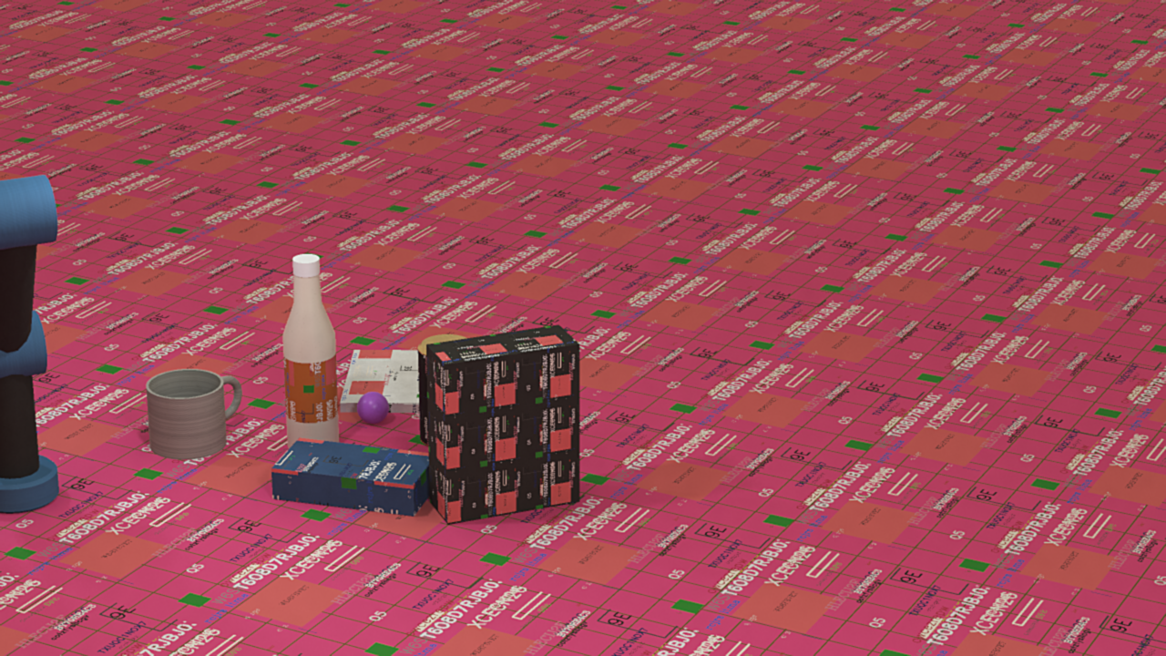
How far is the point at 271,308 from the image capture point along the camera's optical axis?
11.685ft

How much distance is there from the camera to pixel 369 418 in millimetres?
3197

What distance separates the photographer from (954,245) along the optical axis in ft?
12.42

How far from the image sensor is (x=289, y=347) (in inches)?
121.70

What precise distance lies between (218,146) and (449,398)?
1.41m

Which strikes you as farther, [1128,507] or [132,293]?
[132,293]

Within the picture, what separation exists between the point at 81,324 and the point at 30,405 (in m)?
0.54

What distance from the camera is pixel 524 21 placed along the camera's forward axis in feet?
15.98

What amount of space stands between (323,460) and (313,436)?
10.4 cm

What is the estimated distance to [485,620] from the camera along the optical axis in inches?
108.51

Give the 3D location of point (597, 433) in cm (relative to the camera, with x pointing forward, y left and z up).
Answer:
(319.0, -1.7, -12.4)

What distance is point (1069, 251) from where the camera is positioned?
3763mm

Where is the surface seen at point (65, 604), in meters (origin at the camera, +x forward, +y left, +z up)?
(2.788, 0.533, -0.285)

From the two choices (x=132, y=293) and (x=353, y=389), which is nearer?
(x=353, y=389)

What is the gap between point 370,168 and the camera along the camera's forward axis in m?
4.10

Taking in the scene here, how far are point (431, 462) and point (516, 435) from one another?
10.4 cm

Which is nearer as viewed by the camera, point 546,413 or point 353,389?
point 546,413

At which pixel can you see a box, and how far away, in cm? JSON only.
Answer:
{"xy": [352, 476], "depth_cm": 298.4}
